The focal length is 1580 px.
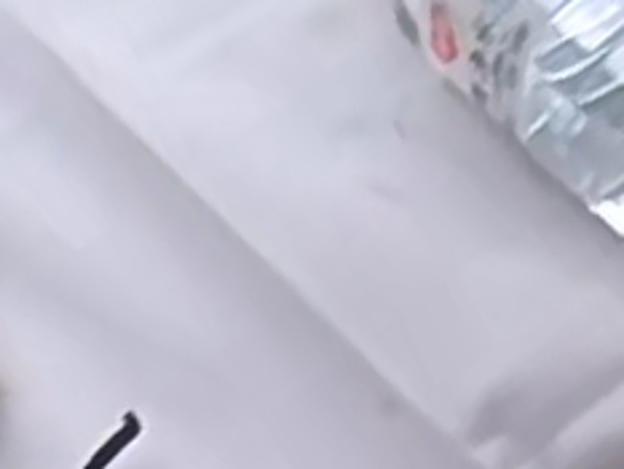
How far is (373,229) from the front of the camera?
0.42m

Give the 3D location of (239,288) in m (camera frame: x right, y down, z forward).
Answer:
(-0.019, 0.014, 0.411)

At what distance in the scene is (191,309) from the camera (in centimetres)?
41.2

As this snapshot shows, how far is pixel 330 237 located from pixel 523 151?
68 mm

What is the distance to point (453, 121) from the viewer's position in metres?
0.47

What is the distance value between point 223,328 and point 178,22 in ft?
0.42

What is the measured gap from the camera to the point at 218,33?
49.1 cm

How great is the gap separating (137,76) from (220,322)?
9.7 cm

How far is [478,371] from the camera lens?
1.266 ft

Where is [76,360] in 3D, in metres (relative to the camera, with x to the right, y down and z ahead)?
(-0.062, 0.033, 0.410)

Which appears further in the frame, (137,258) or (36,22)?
(36,22)

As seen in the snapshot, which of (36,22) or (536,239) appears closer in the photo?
(536,239)

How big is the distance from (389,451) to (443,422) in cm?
1.4

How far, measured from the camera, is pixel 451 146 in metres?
0.46

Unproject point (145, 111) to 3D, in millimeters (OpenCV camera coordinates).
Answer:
(-48, -36, 454)

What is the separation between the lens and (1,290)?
0.43 m

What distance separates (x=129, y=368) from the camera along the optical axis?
406 millimetres

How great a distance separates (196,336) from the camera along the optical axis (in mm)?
407

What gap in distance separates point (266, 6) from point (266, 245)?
11.5 cm

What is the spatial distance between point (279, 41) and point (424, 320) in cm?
12.4
